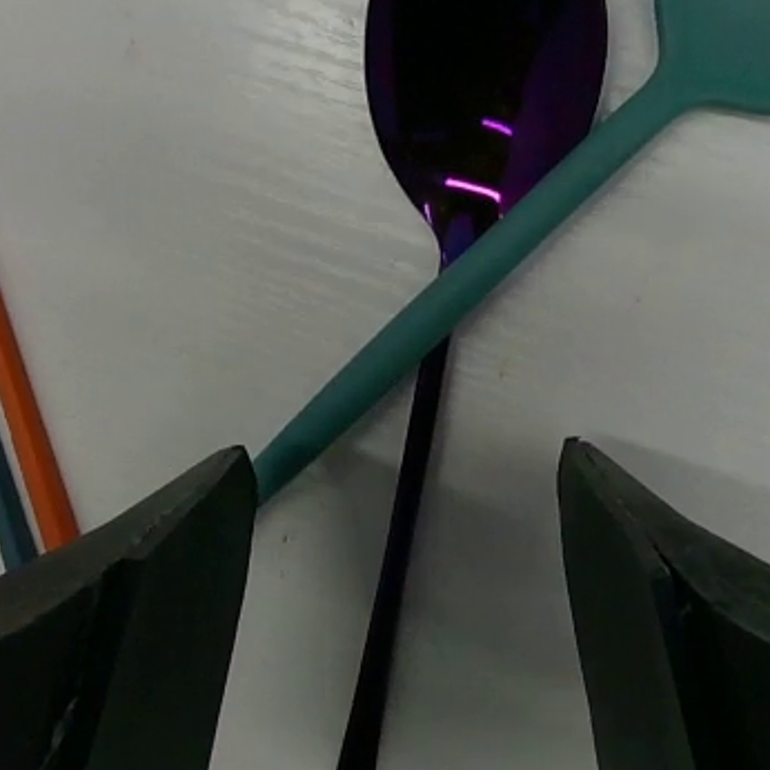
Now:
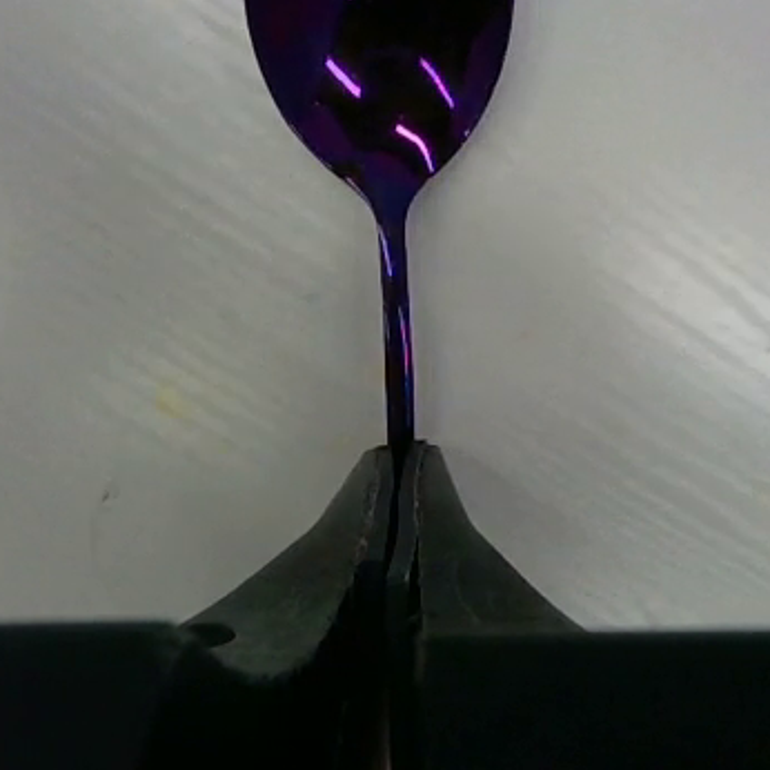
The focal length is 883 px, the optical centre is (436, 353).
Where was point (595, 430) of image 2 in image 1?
[739, 380]
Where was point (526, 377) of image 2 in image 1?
[652, 341]
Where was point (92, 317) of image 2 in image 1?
[236, 376]
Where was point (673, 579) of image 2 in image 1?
out of view
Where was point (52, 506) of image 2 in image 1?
hidden
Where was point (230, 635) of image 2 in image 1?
on the gripper
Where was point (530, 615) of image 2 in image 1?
on the gripper
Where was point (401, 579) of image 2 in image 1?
on the gripper
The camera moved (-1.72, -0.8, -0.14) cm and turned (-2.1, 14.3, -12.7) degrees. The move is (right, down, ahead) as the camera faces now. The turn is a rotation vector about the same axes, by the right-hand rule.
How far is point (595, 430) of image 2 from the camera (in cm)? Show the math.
In image 1: (739, 380)
Lens distortion: small
With the camera's turn undone = (739, 380) rotated by (2.1, -14.3, 12.7) degrees = (500, 386)
Disparity in x = 500 - 595 = -95 px
Pixels from centre = 500 - 436 = 64 px
Depth = (focal length × move right - pixels from centre × move ahead) / disparity = (883 × (-1.72) - 64 × (-0.14)) / (-95) = (-1518.76 - (-8.96)) / (-95) = -1509.8 / (-95) = 15.9 cm
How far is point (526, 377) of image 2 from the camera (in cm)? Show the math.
In image 1: (652, 341)
Lens distortion: small
With the camera's turn undone = (652, 341) rotated by (2.1, -14.3, 12.7) degrees = (430, 332)
Disparity in x = 430 - 526 = -96 px
Pixels from centre = 430 - 436 = -6 px
Depth = (focal length × move right - pixels from centre × move ahead) / disparity = (883 × (-1.72) - (-6) × (-0.14)) / (-96) = (-1518.76 - 0.84) / (-96) = -1519.6 / (-96) = 15.8 cm
